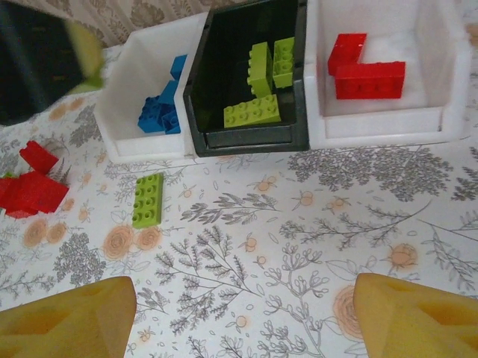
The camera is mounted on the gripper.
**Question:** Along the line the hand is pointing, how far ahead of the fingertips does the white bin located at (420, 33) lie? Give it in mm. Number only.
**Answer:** 271

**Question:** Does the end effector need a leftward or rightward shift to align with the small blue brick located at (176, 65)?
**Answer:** left

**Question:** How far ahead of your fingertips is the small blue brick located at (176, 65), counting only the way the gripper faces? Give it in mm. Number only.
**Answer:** 363

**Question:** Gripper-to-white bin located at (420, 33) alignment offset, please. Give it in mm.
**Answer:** 191 right, 83 up

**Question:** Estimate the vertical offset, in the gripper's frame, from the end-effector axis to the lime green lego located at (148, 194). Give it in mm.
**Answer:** 89 down

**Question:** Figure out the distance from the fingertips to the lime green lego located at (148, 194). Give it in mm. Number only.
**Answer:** 272

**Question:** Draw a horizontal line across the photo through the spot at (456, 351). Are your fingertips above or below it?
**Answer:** above

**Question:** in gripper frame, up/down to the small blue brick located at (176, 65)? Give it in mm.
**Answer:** 44 up

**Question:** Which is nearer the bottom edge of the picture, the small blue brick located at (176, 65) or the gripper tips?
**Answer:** the gripper tips

